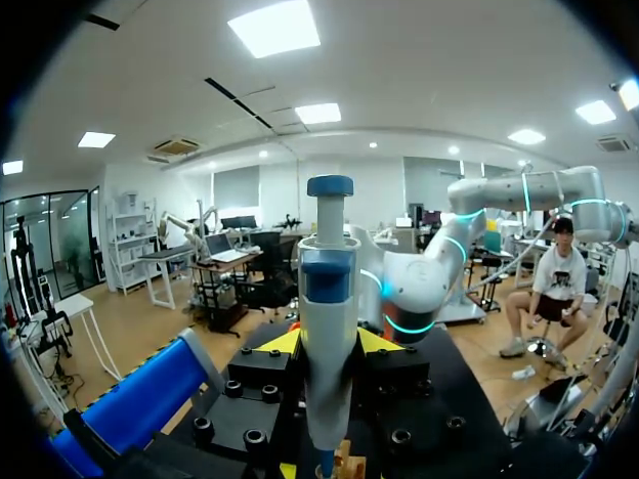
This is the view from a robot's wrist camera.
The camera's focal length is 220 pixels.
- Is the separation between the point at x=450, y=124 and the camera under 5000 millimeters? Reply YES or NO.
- YES
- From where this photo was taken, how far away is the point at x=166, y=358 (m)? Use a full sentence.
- Seen from the camera, the point at x=166, y=358 lies at a depth of 0.183 meters.
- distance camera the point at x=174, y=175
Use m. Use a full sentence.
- From where the picture was taken, the point at x=174, y=175 is about 4.492 meters away.
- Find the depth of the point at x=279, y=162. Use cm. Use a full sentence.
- In camera coordinates, the point at x=279, y=162 has a depth of 522.6 centimeters.
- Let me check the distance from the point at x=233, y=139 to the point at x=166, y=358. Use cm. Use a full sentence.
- From the point at x=233, y=139 to the point at x=166, y=358 it is 421.7 centimeters.
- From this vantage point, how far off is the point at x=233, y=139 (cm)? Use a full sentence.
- The distance from the camera to the point at x=233, y=139 is 358.6 centimeters.
